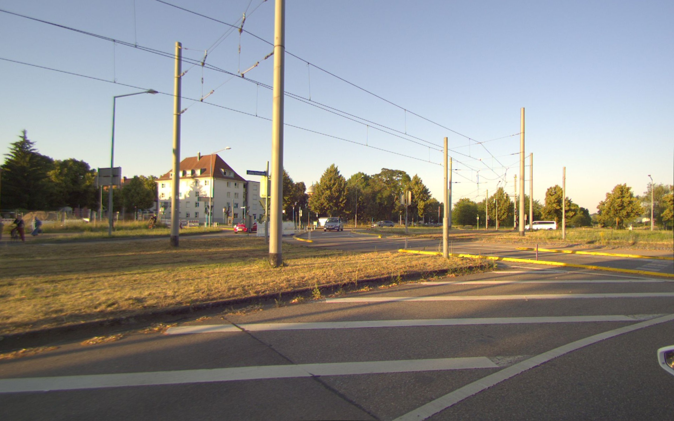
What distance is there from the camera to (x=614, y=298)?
6156mm

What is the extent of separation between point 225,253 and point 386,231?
15.9 meters

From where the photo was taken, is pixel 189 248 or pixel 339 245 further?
pixel 339 245

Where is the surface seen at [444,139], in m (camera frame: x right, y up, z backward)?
(3.09, 2.10, -10.23)

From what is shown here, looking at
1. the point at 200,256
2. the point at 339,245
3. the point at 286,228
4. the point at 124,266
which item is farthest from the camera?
the point at 286,228

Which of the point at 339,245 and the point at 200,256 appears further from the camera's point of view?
the point at 339,245

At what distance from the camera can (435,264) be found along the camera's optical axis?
27.6 ft

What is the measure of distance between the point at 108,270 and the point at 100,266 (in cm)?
93

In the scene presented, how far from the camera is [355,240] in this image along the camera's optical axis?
17774 millimetres

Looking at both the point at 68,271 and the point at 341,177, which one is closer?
the point at 68,271

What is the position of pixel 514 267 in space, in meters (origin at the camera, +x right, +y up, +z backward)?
(4.60, -1.38, -9.11)

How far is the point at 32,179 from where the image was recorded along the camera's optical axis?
75.0m

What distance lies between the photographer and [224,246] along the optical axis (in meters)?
14.5

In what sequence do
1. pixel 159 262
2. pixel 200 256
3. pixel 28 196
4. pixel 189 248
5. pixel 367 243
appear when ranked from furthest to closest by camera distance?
pixel 28 196, pixel 367 243, pixel 189 248, pixel 200 256, pixel 159 262

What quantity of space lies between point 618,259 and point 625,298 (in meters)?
6.19

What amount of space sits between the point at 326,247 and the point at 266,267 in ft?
20.7

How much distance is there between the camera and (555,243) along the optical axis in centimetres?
1661

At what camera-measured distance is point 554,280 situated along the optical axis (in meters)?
7.54

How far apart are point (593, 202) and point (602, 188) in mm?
3453

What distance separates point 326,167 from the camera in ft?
229

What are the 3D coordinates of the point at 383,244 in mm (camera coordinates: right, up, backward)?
(2052, -1394, -16258)

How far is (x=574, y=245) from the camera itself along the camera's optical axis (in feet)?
50.8

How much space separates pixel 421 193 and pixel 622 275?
6903 cm
